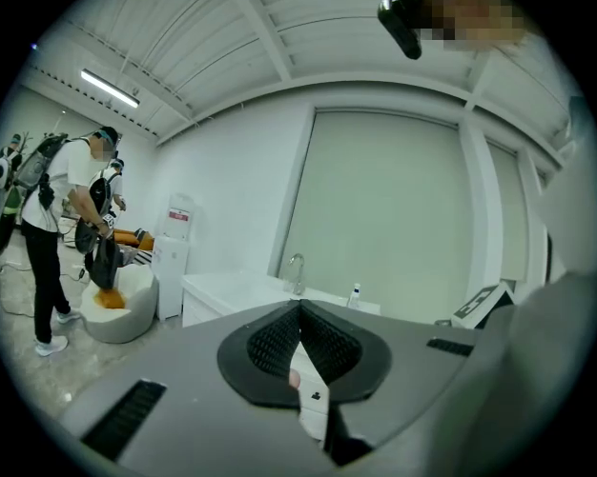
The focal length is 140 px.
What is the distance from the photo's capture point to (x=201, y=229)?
126.3cm

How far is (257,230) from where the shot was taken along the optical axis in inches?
41.38

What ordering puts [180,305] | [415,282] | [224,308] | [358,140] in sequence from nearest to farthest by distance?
1. [224,308]
2. [415,282]
3. [358,140]
4. [180,305]

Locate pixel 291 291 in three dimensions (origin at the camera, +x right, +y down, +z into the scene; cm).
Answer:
(-4.3, 32.2, 83.8)

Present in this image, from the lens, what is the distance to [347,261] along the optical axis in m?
0.973

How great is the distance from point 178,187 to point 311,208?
6.060 feet

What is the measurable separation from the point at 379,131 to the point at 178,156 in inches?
110.94

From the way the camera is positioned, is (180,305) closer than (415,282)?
No

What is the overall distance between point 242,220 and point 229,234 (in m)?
0.174

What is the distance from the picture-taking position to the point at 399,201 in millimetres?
905

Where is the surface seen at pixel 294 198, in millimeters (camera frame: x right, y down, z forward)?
(-35, -325, 1135)

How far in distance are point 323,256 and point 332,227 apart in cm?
22.6

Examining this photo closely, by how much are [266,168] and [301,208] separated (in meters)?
0.459

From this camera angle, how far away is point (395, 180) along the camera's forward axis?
3.035 feet

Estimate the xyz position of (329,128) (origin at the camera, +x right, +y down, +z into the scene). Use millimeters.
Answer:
(295, -1054, 1145)

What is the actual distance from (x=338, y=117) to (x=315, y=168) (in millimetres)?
655

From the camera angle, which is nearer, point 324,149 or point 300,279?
point 300,279

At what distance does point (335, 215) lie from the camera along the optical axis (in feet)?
3.407

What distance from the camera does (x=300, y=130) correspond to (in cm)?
106.0

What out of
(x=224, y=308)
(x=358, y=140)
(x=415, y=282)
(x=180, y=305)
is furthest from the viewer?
(x=180, y=305)

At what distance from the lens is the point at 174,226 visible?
112.9cm

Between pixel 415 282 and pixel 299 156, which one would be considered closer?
pixel 415 282

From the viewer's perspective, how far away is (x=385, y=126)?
981mm
